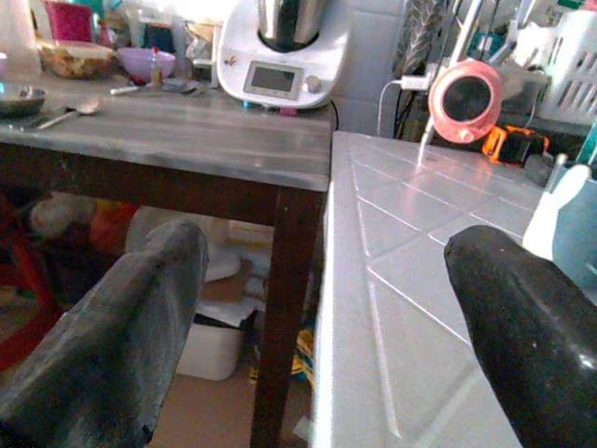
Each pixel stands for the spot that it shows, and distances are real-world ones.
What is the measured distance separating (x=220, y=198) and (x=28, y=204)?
760mm

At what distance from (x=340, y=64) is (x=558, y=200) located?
61.0cm

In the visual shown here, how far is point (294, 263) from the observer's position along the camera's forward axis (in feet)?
1.684

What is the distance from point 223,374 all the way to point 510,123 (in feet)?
2.852

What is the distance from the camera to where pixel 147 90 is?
82.3 centimetres

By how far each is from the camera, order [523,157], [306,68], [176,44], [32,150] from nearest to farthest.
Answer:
[32,150], [523,157], [306,68], [176,44]

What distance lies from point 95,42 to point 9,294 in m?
0.754

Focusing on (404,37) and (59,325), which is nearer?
(59,325)

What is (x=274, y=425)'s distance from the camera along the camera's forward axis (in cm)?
71.0

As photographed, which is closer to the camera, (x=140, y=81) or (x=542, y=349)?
(x=542, y=349)

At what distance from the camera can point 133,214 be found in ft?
3.449

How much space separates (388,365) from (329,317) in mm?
47

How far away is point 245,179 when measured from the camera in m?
0.462

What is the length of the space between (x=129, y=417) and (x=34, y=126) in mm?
567

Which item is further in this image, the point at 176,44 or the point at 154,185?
the point at 176,44

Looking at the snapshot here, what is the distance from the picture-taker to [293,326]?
57.5 centimetres

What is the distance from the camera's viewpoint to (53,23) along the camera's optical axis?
2.892 ft

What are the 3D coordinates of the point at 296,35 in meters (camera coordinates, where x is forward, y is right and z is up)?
(0.790, -0.001, 0.397)

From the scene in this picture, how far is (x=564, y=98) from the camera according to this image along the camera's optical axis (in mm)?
673

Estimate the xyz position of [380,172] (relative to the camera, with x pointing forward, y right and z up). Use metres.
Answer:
(0.518, 0.116, 0.068)

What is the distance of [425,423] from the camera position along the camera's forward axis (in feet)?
0.559

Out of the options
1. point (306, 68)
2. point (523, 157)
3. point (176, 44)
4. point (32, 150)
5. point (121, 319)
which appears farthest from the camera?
point (176, 44)

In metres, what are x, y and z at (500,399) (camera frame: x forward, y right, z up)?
(0.077, 0.043, -0.037)
